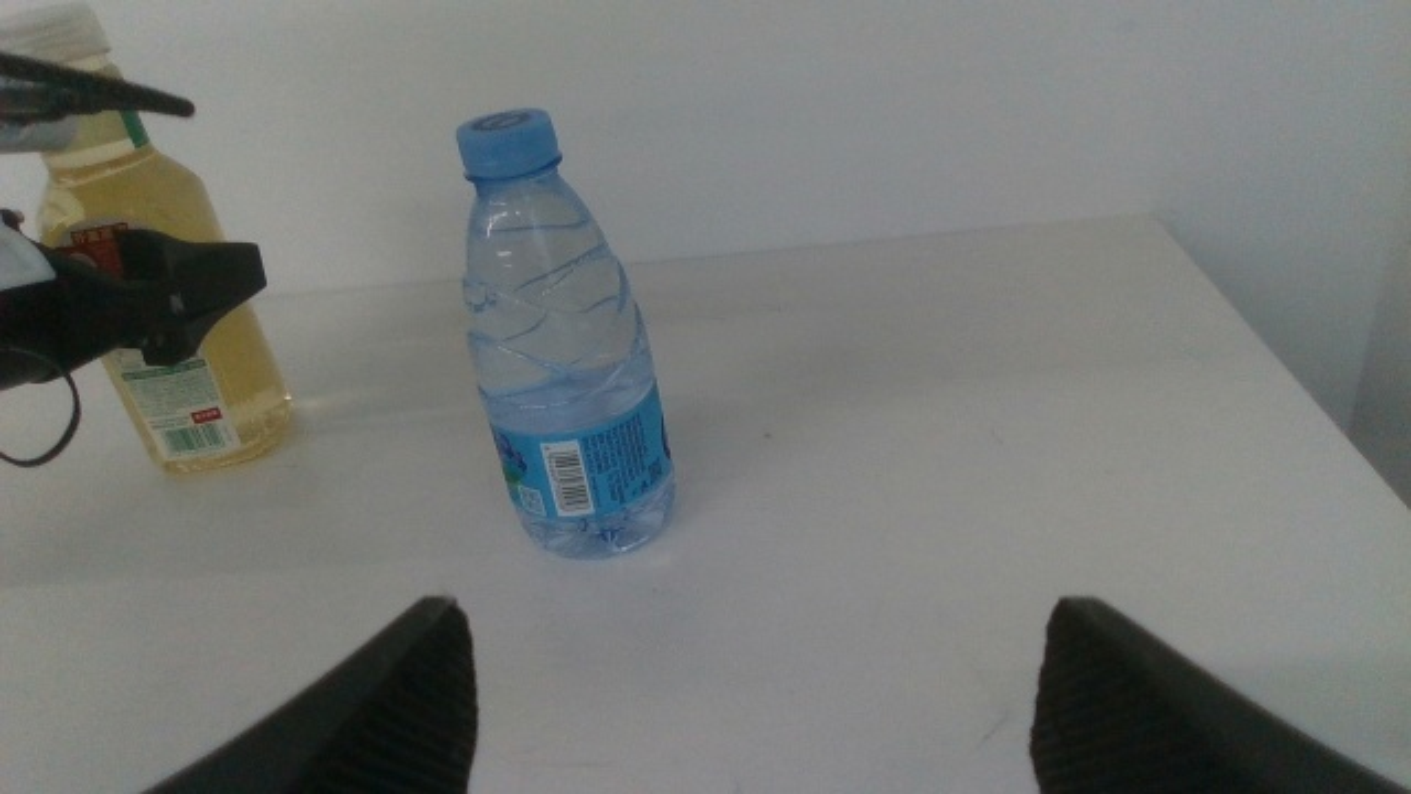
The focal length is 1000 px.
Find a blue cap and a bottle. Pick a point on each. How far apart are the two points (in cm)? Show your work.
Blue cap: at (508, 140), depth ≈ 31.4 cm
Bottle: at (565, 373), depth ≈ 34.4 cm
Offset across the image ≈ 7.4 cm
Depth offset = 34.4 - 31.4 = 3.0 cm
Distance = √(offset across the image² + depth offset²) = √(7.4² + 3.0²) = 8.0 cm
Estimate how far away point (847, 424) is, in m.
0.457
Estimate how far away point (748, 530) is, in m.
0.396
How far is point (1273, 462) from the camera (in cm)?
39.5
